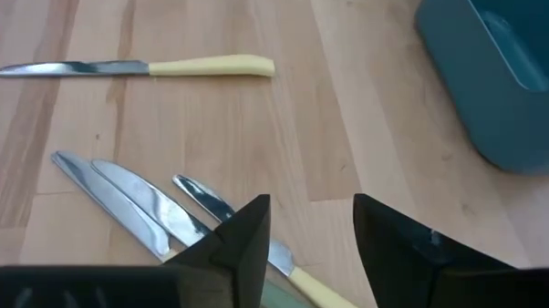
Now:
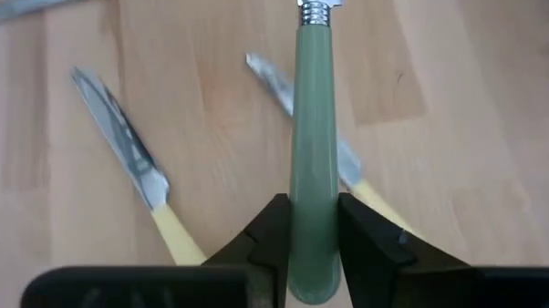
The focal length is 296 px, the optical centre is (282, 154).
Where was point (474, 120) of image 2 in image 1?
[397, 206]
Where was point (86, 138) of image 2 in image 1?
[73, 187]
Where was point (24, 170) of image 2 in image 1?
[3, 212]
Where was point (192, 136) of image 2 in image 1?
[172, 196]
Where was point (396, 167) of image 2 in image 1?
[338, 237]
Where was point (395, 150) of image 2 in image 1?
[337, 224]
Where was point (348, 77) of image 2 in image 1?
[304, 163]
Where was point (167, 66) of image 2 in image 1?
[159, 136]
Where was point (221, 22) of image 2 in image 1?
[208, 108]
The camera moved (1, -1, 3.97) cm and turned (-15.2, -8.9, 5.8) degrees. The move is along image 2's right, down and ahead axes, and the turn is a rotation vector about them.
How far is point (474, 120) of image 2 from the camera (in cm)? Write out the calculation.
Match in image 1: (397, 206)
Lens distortion: small
Without the rotation = (397, 206) rotated by (15.2, 8.9, -5.8) degrees = (454, 113)
Shift in x = 454 - 474 = -20 px
Pixels from centre = 454 - 282 = 172 px
Depth = (focal length * move right - pixels from centre * move ahead) / shift = (296 * 1 - 172 * 3.97) / (-20) = (296 - 682.84) / (-20) = -386.84 / (-20) = 19.3 cm
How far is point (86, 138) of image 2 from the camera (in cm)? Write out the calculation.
Match in image 1: (73, 187)
Lens distortion: small
Without the rotation = (73, 187) rotated by (15.2, 8.9, -5.8) degrees = (136, 126)
Shift in x = 136 - 86 = 50 px
Pixels from centre = 136 - 282 = -146 px
Depth = (focal length * move right - pixels from centre * move ahead) / shift = (296 * 1 - (-146) * 3.97) / 50 = (296 - (-579.62)) / 50 = 875.62 / 50 = 17.5 cm
